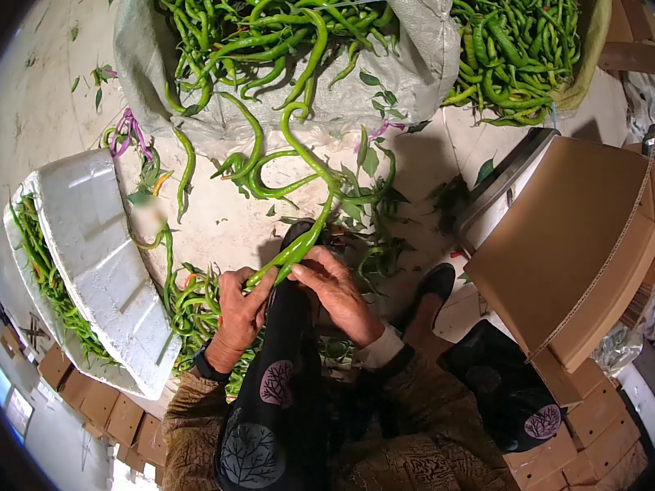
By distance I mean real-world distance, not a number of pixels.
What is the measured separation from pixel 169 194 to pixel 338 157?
36.4cm

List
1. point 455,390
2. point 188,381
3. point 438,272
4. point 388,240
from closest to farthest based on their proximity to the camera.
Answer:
point 455,390
point 188,381
point 388,240
point 438,272

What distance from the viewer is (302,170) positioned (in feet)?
1.46

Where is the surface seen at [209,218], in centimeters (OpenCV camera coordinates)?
(-25.0, -5.4, 48.8)

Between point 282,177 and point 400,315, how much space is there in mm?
433

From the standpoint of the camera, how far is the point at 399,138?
41.8 centimetres

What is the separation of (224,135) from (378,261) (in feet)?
1.28

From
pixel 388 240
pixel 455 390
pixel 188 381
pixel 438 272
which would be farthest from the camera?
pixel 438 272

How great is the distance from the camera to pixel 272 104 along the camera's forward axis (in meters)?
0.39

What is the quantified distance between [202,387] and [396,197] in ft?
1.60

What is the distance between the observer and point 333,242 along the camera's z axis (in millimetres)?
503

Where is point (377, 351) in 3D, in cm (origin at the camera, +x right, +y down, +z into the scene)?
(6.3, 14.1, 30.7)

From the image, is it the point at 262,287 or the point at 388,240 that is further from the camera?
the point at 388,240

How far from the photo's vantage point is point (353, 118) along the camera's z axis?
0.40 meters

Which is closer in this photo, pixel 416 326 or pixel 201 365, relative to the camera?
pixel 201 365

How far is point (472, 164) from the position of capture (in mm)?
437

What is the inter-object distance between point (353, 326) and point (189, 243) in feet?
1.35

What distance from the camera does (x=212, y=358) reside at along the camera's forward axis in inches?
13.72

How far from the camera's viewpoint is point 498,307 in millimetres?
312

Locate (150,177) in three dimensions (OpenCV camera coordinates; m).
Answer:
(-0.390, -0.140, 0.437)

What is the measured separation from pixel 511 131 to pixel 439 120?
19.2cm

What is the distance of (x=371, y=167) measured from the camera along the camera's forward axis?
0.45m

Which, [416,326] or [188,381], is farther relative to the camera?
[416,326]
